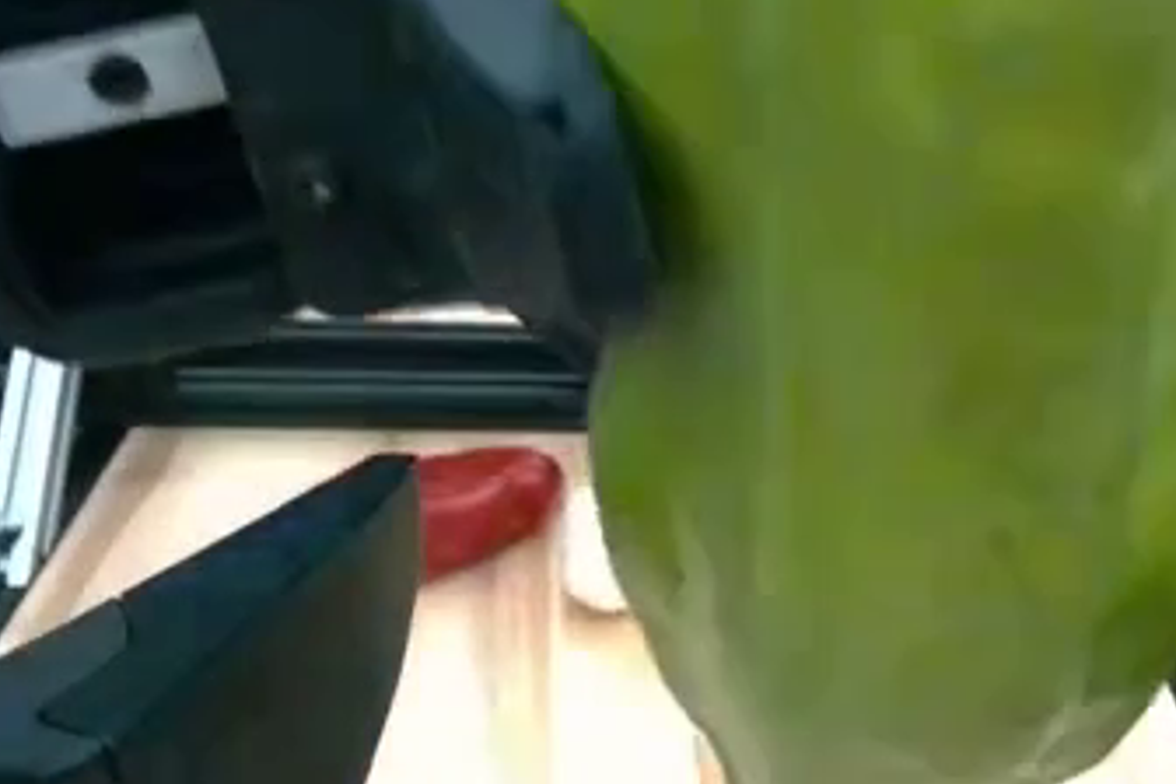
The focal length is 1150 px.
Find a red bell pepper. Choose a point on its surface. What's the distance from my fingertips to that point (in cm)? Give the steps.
Where the fingertips would meet: pixel (808, 518), depth: about 10.9 cm
Red bell pepper: pixel (495, 484), depth: about 44.6 cm
Forward = object depth - fingertip depth = 44.6 - 10.9 = 33.7 cm
Right of the fingertips: about -8.9 cm
Down from the fingertips: about 4.4 cm
Distance = sqrt(forward^2 + right^2 + down^2) = sqrt(33.7^2 + (-8.9)^2 + 4.4^2) = 35.1 cm
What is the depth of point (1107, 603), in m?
0.07
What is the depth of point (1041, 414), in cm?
6.6
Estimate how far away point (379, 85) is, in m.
0.11
